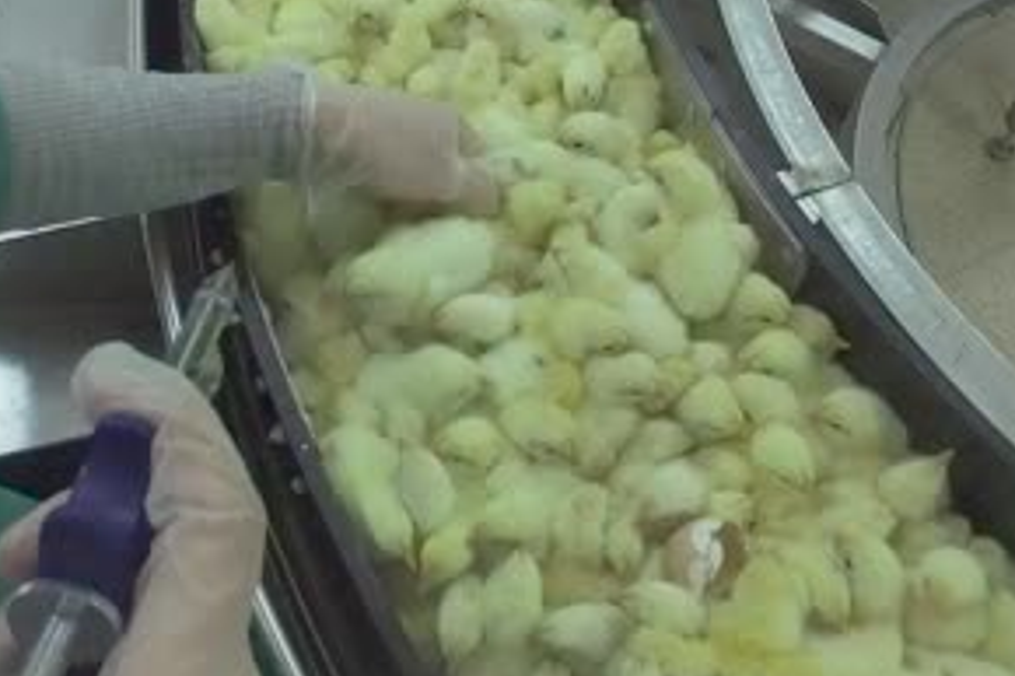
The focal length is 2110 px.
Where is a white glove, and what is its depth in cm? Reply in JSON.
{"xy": [397, 148], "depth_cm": 118.3}
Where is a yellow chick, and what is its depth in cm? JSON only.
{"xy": [421, 267], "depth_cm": 117.0}
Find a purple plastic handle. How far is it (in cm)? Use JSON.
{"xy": [103, 513], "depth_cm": 97.8}
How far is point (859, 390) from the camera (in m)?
1.116
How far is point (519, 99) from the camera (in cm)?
128.8
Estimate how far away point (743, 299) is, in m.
1.147
